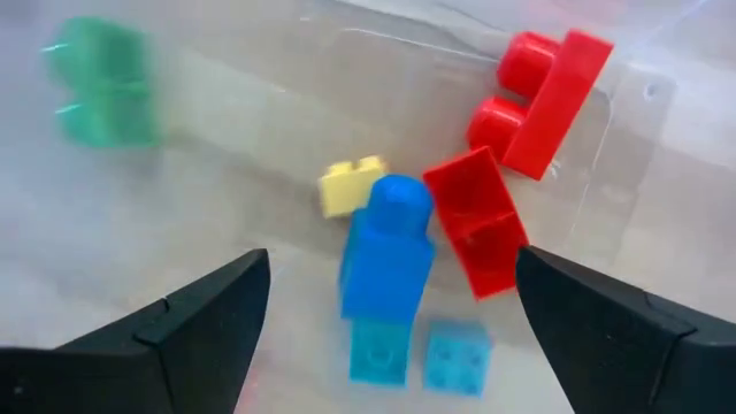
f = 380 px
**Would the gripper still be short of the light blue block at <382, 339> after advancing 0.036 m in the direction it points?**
yes

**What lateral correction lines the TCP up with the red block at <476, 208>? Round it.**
The lateral shift required before the jaws line up with the red block at <476, 208> is 4 cm to the right.

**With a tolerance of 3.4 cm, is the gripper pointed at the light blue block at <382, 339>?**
no

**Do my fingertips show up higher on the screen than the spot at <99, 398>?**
Yes.

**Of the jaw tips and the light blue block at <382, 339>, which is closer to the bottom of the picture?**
The light blue block at <382, 339> is closer to the bottom edge than the jaw tips.

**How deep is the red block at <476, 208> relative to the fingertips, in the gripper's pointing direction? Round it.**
The along-axis distance from the fingertips to the red block at <476, 208> works out to 6 cm.

